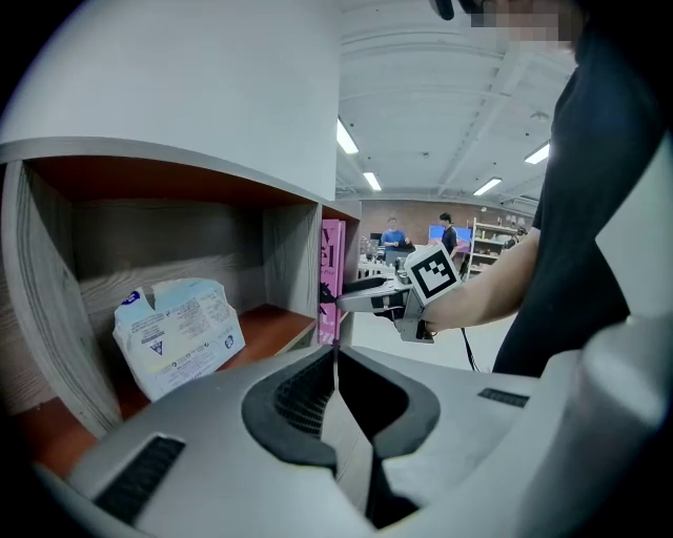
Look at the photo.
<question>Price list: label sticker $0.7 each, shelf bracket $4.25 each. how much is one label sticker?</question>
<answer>$0.7</answer>
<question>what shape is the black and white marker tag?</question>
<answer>square</answer>
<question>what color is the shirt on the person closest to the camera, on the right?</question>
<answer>black</answer>
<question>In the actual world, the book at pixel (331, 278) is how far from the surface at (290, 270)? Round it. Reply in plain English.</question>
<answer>It's about 8cm.</answer>
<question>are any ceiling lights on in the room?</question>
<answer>yes, several are lit</answer>
